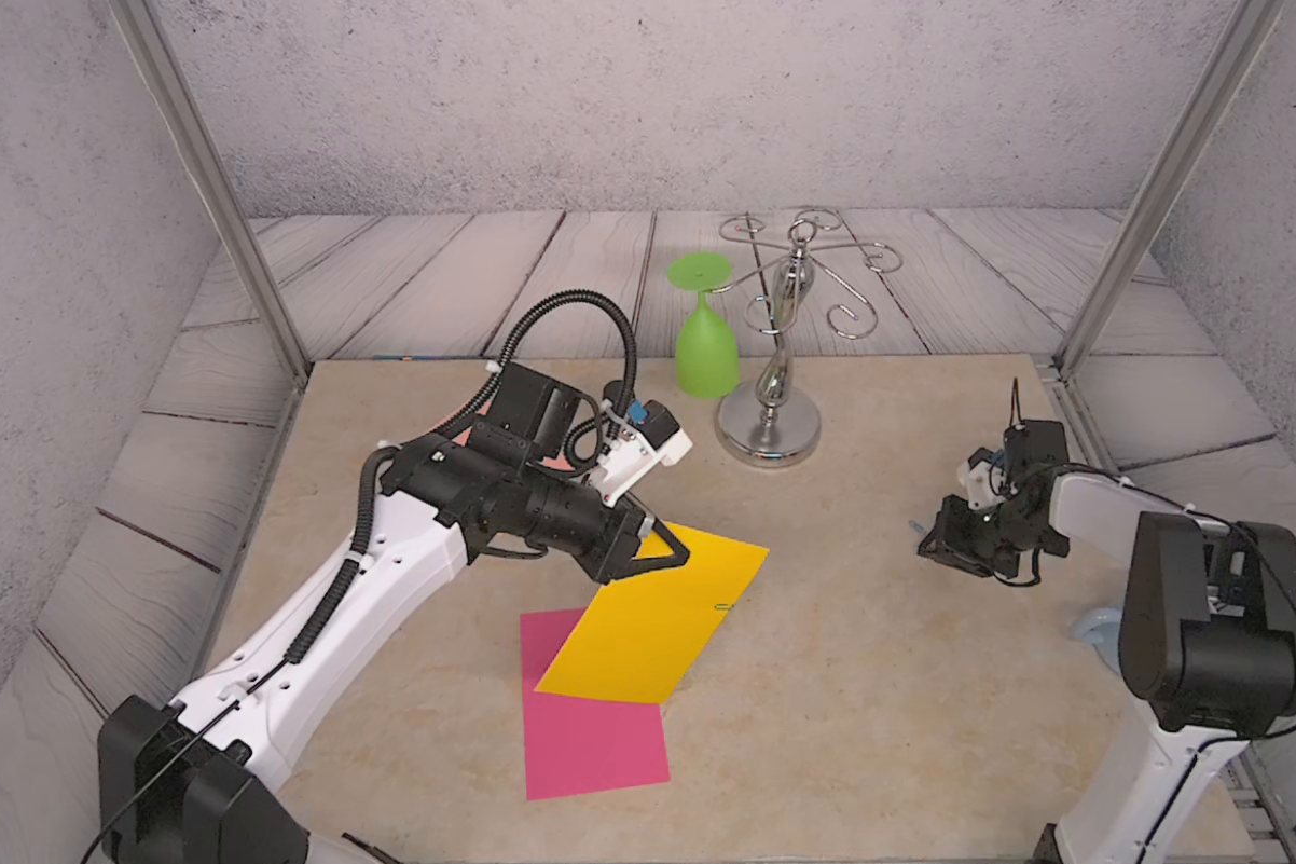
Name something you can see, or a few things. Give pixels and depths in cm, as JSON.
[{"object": "silver metal hanger stand", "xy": [814, 243], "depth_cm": 92.5}, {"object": "green plastic wine glass", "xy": [706, 367], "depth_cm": 101.6}]
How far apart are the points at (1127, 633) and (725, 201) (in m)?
0.709
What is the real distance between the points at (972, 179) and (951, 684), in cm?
62.5
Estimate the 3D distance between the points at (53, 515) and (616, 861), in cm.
62.8
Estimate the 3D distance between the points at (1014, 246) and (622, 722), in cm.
82.1
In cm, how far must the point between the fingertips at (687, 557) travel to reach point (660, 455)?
10.7
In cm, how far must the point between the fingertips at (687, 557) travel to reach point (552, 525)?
14.5
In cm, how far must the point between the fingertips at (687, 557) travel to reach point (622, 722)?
27.7
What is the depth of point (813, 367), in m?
1.245
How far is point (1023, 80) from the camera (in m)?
0.949
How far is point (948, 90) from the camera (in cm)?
95.5
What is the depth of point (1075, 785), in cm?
83.9
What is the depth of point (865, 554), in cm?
102.2
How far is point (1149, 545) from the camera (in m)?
0.544
